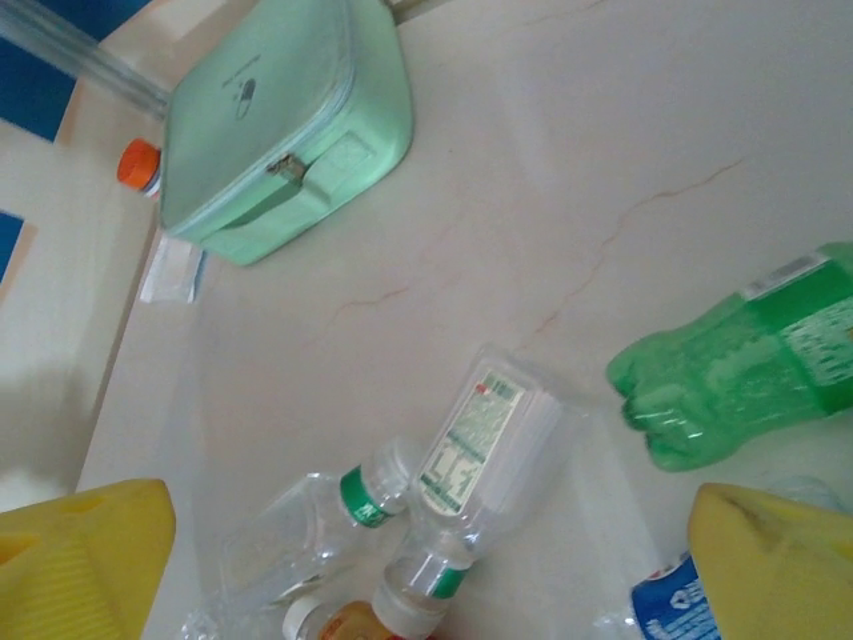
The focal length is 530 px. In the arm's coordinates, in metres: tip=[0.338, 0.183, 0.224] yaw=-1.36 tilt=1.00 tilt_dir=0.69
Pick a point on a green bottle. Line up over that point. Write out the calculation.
Green bottle: at (763, 366)
Spot straight below the gripper: (677, 522)
Gap right in the picture ≈ 0.051 m
Gap up in the picture ≈ 0.056 m
Picture right, in the arm's axes = (cos(yaw), sin(yaw)) = (cos(-1.36), sin(-1.36)) = (0.209, -0.978)
Picture up, in the arm's axes = (-sin(yaw), cos(yaw)) = (0.978, 0.209)
Move = gap right × picture right + gap up × picture up = 0.051 × (0.209, -0.978) + 0.056 × (0.978, 0.209) = (0.065, -0.038) m
Goal = tip + move = (0.338, 0.183) + (0.065, -0.038) = (0.403, 0.145) m
Length of the move = √(0.065² + (-0.038)²) = 0.075 m
Lined up before moving (within 0.02 m)? 0.075 ≥ 0.02, so no
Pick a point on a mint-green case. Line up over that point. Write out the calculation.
Mint-green case: at (288, 120)
Spot straight below the gripper: (677, 522)
Gap right in the picture ≈ -0.218 m
Gap up in the picture ≈ 0.290 m
Picture right, in the arm's axes = (cos(yaw), sin(yaw)) = (cos(-1.36), sin(-1.36)) = (0.209, -0.978)
Picture up, in the arm's axes = (-sin(yaw), cos(yaw)) = (0.978, 0.209)
Move = gap right × picture right + gap up × picture up = -0.218 × (0.209, -0.978) + 0.290 × (0.978, 0.209) = (0.238, 0.274) m
Goal = tip + move = (0.338, 0.183) + (0.238, 0.274) = (0.576, 0.457) m
Length of the move = √(0.238² + 0.274²) = 0.363 m
Lined up before moving (within 0.02 m)? 0.363 ≥ 0.02, so no
